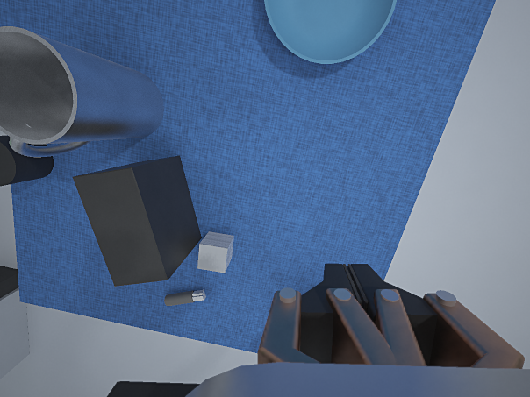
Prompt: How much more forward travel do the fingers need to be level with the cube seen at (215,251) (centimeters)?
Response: 17.0 cm

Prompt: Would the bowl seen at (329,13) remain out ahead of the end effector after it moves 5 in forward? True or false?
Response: true

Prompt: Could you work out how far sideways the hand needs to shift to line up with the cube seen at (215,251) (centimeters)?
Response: left by 10.8 cm

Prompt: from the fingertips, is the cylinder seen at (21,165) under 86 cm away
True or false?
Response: true

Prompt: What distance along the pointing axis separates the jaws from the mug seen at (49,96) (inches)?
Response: 5.5 in

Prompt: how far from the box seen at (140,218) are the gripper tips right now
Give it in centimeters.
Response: 19.1 cm

